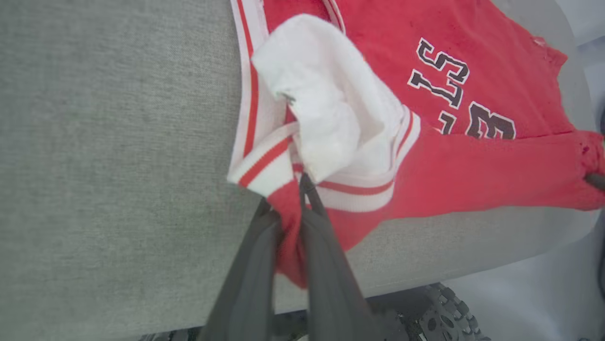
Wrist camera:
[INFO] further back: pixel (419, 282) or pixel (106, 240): Pixel (419, 282)
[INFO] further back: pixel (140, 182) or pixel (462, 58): Pixel (462, 58)
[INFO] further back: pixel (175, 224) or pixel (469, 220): Pixel (469, 220)
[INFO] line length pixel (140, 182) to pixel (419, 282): 23.9 cm
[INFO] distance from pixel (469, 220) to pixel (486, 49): 17.8 cm
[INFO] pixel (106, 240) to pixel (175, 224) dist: 3.2 cm
